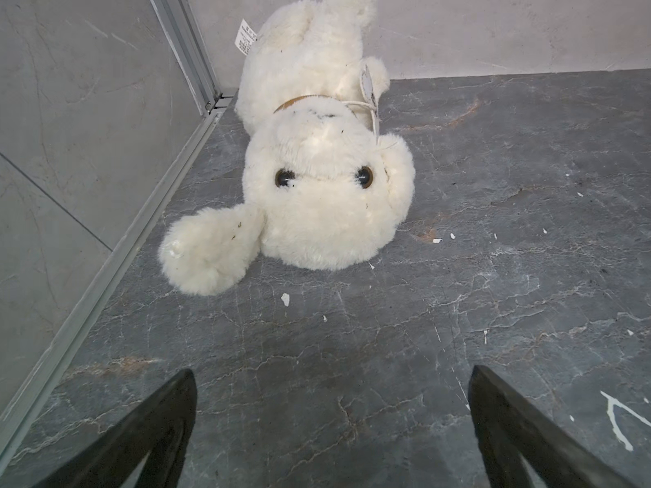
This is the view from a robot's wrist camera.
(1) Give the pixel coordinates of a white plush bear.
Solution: (323, 202)
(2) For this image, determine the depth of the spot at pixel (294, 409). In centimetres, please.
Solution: 17.0 cm.
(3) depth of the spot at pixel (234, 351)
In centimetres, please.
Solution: 19.5 cm.
